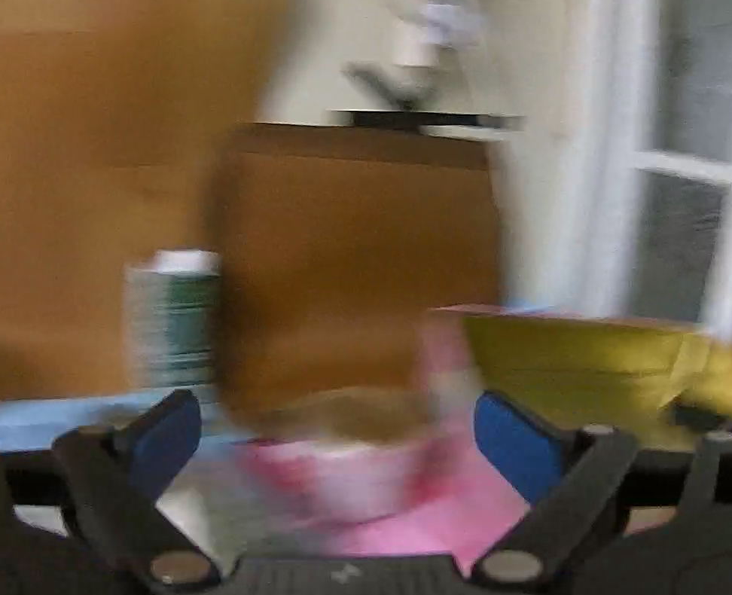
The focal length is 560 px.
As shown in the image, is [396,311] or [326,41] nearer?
[326,41]

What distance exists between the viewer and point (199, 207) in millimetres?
511

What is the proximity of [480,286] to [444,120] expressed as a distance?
0.20m

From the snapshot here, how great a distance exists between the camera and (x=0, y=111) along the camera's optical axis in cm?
39.1

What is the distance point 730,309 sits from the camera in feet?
1.77

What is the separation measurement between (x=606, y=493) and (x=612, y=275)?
0.73 metres

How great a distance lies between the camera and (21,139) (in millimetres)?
409

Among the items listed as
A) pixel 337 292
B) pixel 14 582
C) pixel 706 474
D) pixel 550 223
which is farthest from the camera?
pixel 550 223

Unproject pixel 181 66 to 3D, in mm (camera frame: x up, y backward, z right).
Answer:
(206, -453, -165)

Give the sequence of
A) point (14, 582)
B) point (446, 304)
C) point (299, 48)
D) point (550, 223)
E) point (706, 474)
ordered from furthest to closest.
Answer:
point (550, 223)
point (446, 304)
point (299, 48)
point (706, 474)
point (14, 582)

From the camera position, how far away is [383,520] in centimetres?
32.2

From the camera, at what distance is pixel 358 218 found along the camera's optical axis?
0.57 meters

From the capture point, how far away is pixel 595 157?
0.70 m

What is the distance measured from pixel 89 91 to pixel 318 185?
237 millimetres

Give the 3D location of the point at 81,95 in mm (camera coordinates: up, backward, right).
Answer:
(174, -421, -247)

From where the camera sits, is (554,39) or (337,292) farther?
(554,39)

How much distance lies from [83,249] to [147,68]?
0.17 meters

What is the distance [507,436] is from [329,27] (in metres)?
0.50

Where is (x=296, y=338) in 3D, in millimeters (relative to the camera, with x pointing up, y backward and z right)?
(-42, -569, -71)

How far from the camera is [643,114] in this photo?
2.152 feet

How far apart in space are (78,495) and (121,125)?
0.45 metres

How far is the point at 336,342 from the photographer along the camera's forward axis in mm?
590

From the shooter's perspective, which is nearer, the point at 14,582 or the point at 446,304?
the point at 14,582
